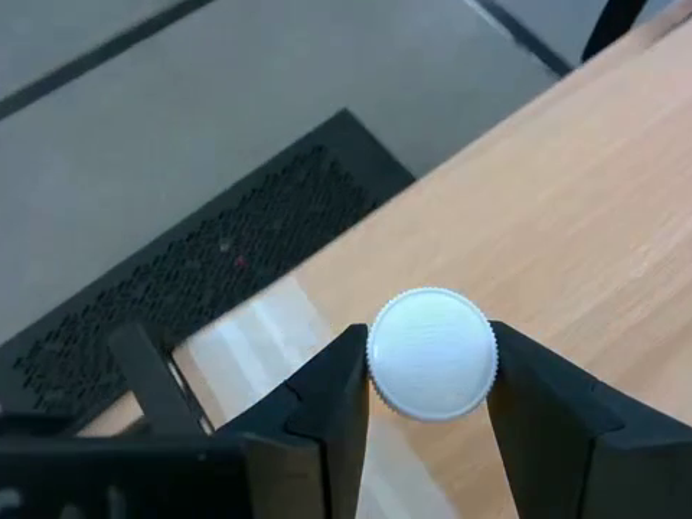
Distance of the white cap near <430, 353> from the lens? 89 mm
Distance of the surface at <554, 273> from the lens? 159 mm
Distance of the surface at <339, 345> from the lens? 93 mm
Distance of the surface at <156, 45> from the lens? 1533 mm
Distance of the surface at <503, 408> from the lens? 88 mm
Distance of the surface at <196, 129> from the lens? 1397 mm
